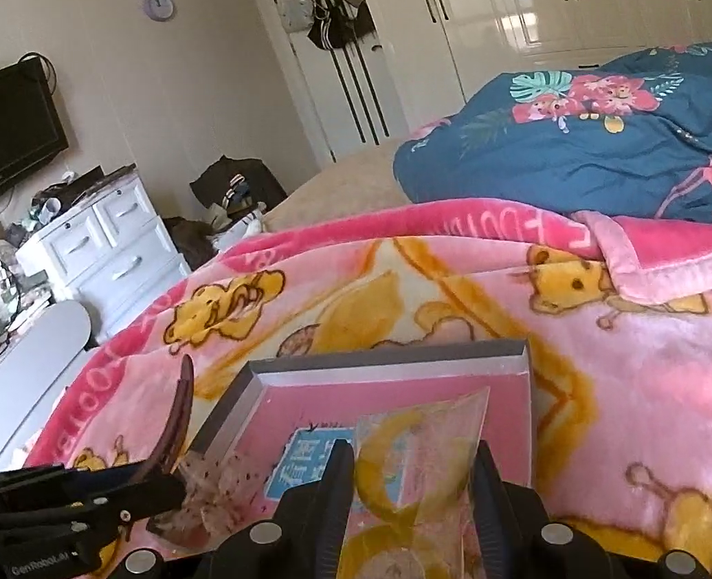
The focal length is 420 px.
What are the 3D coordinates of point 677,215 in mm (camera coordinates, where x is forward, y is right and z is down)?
(463, 444, -123)

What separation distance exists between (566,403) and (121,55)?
8.253ft

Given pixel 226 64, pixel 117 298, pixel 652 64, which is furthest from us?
pixel 226 64

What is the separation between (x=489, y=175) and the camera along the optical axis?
0.56 m

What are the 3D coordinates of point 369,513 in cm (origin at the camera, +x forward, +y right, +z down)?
(10.4, 0.2, 6.1)

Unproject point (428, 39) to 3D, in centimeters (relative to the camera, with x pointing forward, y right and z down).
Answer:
(225.8, 38.6, -156.1)

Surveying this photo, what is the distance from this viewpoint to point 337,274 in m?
0.65

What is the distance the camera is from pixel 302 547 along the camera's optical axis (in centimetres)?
7.1

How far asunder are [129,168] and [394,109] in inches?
87.82

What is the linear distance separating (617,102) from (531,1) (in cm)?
217.5

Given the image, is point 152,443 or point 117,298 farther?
point 117,298

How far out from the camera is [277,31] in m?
3.02

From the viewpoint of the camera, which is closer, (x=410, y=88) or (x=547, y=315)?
(x=547, y=315)

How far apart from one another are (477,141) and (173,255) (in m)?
1.44

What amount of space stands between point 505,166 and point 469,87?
2155 millimetres

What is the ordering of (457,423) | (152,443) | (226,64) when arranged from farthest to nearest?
(226,64)
(152,443)
(457,423)

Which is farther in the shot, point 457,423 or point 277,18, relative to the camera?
point 277,18

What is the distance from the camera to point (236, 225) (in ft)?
6.27

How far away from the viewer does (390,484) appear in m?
0.10

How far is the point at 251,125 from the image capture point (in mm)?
2820

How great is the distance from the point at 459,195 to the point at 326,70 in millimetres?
3043

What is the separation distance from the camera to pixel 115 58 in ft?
5.72

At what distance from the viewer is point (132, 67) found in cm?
186.8
